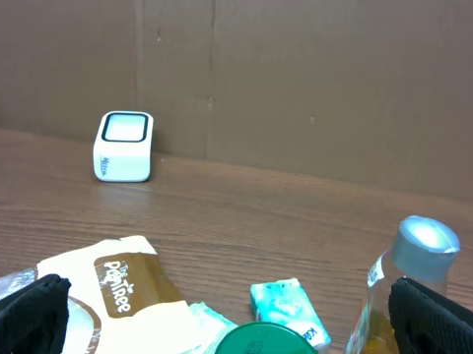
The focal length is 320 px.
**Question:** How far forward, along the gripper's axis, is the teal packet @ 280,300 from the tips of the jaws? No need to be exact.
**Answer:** About 0.15 metres

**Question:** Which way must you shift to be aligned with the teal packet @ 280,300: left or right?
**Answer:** Right

